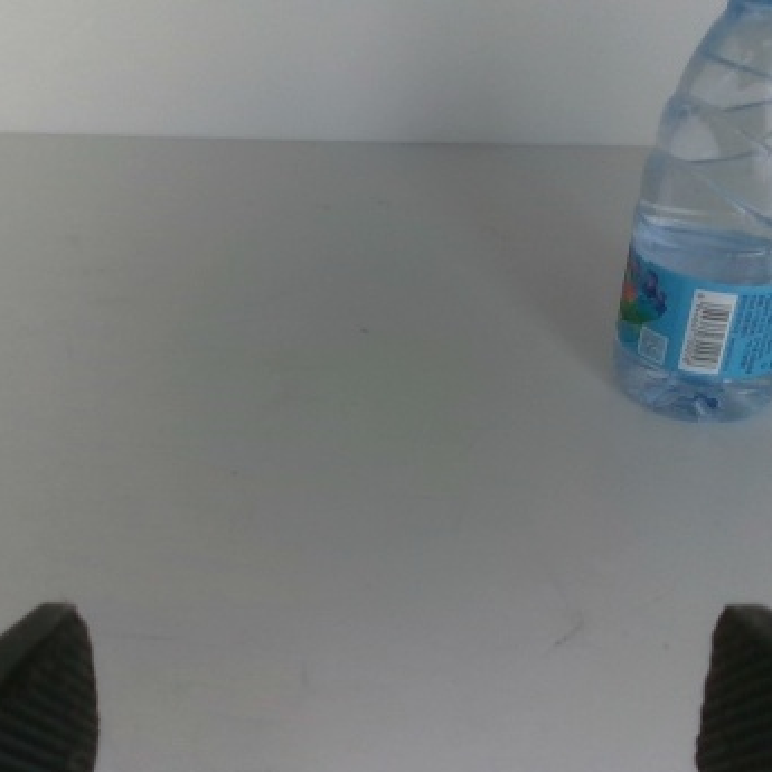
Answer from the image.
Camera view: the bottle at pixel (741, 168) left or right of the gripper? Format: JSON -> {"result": "right"}
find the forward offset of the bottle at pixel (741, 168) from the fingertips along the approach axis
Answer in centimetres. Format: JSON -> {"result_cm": 23.4}
